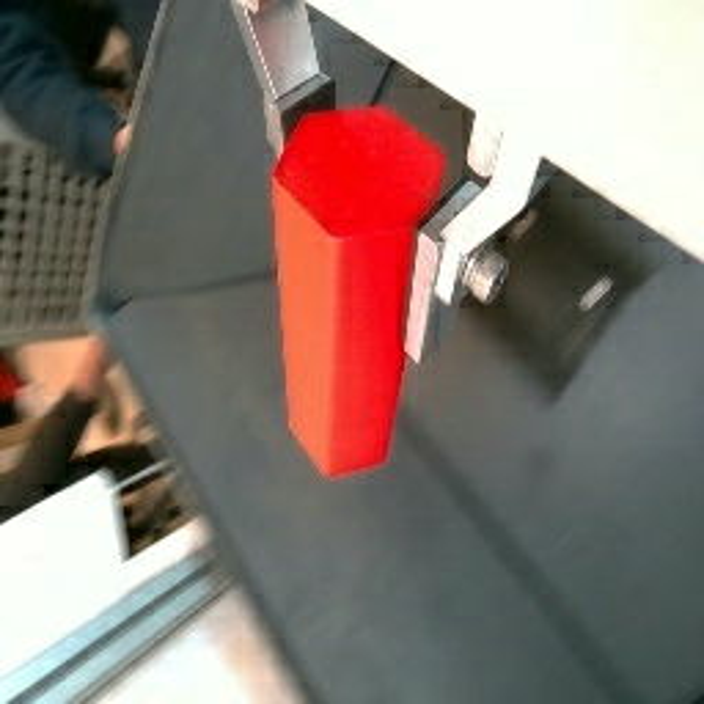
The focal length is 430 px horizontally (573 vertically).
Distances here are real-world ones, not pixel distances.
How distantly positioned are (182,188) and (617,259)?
439 mm

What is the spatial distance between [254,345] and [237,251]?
0.089m

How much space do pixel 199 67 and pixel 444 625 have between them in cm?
47.7

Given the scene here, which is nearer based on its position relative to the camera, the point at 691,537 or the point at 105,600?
the point at 691,537

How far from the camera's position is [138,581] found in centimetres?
42.9

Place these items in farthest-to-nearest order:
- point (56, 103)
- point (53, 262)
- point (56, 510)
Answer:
1. point (53, 262)
2. point (56, 103)
3. point (56, 510)

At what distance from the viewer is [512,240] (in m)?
0.398

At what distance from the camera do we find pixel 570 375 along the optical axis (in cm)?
37.7

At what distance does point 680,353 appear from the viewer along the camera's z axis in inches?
13.64

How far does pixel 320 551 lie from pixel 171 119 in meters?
0.370

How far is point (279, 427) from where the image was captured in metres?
0.468

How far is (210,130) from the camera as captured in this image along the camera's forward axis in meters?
0.459

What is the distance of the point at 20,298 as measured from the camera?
3.753ft

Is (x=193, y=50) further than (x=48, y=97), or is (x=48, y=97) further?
(x=48, y=97)

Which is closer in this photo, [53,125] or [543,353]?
[543,353]

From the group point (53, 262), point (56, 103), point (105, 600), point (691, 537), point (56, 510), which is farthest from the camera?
point (53, 262)

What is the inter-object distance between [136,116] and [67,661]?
39.1cm

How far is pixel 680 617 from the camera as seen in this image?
1.183ft

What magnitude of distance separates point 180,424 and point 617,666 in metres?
0.464

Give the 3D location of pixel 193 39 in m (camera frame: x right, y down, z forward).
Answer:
(-0.149, -0.233, 0.423)

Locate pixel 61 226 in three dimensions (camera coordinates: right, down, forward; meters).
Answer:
(-0.738, -0.245, 1.113)

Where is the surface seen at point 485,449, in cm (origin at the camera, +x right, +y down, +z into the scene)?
(14.3, 7.5, 43.5)

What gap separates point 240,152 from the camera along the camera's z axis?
0.470 m
